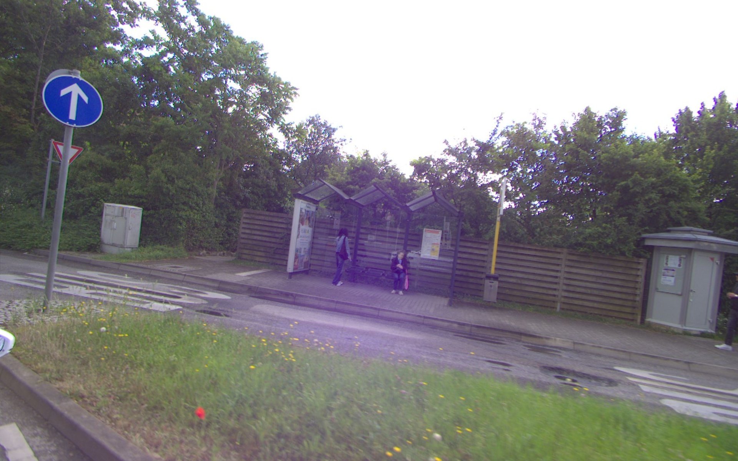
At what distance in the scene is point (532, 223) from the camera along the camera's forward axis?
1180 cm

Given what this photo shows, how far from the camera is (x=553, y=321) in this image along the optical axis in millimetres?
9392

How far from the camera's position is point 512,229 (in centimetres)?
1163

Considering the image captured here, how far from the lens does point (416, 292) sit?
11.4 metres

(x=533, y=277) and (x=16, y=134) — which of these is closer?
(x=533, y=277)

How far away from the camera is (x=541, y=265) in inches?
440

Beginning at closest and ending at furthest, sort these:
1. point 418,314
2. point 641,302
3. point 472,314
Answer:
point 418,314 → point 472,314 → point 641,302

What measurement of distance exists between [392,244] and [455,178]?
2716mm

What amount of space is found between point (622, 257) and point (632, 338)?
2.93 m

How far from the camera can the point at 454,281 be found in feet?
32.0

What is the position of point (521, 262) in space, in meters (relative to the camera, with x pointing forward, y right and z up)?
(11.27, 4.49, -0.62)

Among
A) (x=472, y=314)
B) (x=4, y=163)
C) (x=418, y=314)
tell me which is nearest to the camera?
(x=418, y=314)

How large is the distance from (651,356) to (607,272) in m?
3.99

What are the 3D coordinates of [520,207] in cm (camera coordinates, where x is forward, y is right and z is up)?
(1174, 464, 99)

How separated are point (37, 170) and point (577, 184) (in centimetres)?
2015

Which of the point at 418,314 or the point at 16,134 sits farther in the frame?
the point at 16,134

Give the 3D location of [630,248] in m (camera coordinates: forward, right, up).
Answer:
(10.64, 7.29, -0.20)

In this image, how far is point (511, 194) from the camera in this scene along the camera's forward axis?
11.7 meters

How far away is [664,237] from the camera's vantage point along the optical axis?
400 inches

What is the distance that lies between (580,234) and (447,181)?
428cm

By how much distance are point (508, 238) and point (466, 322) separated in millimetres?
4595

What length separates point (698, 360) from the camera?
7.29 meters
